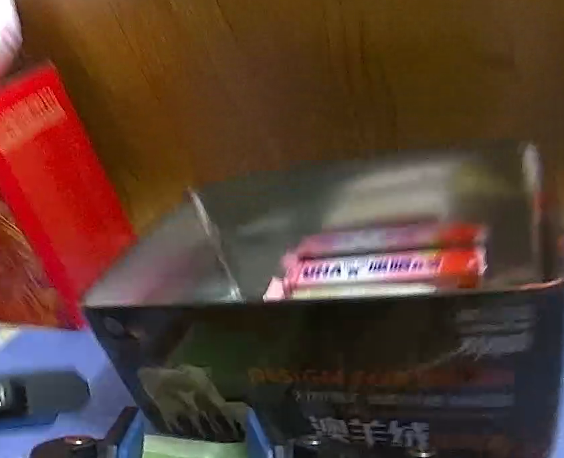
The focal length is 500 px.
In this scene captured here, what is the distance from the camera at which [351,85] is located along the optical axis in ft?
0.918

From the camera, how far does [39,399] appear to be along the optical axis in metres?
0.153

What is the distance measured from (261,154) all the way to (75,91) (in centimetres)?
17.2

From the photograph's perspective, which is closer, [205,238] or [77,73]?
[205,238]

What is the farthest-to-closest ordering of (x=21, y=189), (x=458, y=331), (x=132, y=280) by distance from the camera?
(x=21, y=189)
(x=132, y=280)
(x=458, y=331)

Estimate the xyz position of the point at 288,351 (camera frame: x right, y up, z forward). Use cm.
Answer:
(0.2, -3.9, 15.6)

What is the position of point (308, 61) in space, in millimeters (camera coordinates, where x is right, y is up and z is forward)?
(18, 99, 284)

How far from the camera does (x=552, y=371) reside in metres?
0.123

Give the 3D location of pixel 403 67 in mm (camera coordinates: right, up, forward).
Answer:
(69, 90, 262)

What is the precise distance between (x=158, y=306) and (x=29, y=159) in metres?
0.235

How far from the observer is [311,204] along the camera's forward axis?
0.238 m

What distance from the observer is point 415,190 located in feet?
0.707

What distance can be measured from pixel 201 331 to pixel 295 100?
0.588 ft

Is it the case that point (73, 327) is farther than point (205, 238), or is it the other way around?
point (73, 327)

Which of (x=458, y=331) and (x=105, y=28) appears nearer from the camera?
(x=458, y=331)

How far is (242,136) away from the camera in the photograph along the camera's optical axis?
1.085 feet

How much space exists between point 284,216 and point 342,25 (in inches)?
4.57

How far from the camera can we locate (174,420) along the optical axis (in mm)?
204

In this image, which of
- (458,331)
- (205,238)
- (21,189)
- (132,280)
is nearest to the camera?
(458,331)

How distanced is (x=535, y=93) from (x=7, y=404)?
280 millimetres

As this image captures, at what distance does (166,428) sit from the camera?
0.210m

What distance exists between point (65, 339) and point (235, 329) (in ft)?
0.747

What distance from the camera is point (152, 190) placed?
392mm
